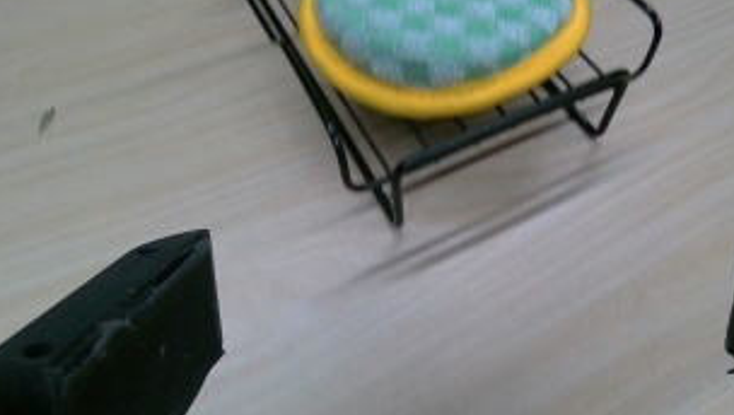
<question>So how far away from us is the spot at <626, 324> in this picture?</question>
<answer>It's about 19.1 cm away.</answer>
<question>So how far away from us is the spot at <474, 30> in this picture?</question>
<answer>It's about 19.0 cm away.</answer>
<question>So how far away from us is the spot at <433, 30> in this picture?</question>
<answer>It's about 19.2 cm away.</answer>
<question>So how far away from us is the spot at <346, 370> in this picture?</question>
<answer>It's about 19.2 cm away.</answer>
<question>So how far away from us is the spot at <334, 413> in this picture?</question>
<answer>It's about 18.4 cm away.</answer>
